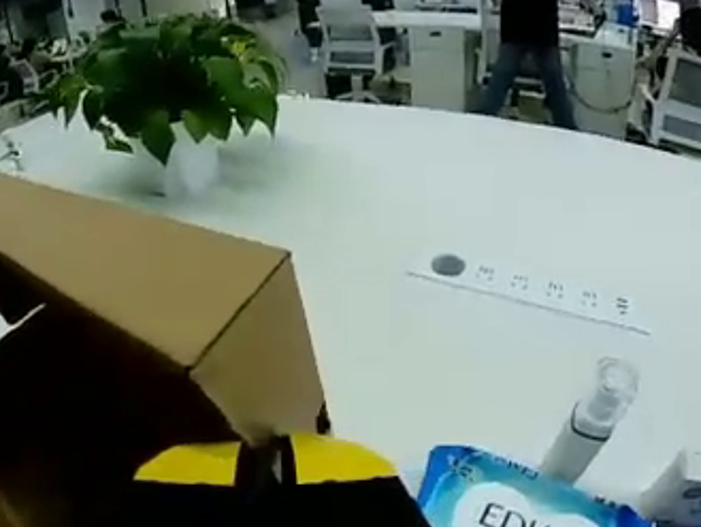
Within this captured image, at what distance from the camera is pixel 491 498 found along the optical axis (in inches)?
9.72

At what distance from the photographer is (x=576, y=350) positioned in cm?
39.2

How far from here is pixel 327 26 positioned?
3.111 m

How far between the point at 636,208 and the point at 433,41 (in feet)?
8.471

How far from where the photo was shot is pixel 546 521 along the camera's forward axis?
0.229 metres

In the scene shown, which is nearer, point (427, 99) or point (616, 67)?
point (616, 67)

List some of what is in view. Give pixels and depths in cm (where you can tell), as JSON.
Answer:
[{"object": "flush socket strip", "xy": [529, 293], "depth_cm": 46.5}, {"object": "slim bottle", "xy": [587, 421], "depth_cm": 23.0}, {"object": "brown shoe box", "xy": [139, 350]}]

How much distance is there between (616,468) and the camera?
0.285 metres

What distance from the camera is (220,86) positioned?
56.8cm

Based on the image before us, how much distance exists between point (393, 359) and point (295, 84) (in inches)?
172.44

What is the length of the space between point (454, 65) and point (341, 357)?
2866 millimetres

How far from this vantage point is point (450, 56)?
276.8 cm

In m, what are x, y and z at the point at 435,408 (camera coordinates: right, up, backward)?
(0.073, -0.119, -0.354)

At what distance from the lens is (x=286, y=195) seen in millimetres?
677

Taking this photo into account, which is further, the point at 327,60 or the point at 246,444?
the point at 327,60

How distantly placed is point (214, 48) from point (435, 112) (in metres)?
0.563

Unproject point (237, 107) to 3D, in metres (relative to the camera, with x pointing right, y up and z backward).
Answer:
(-0.166, 0.236, -0.634)

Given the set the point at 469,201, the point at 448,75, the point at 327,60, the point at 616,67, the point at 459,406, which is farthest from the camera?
the point at 327,60
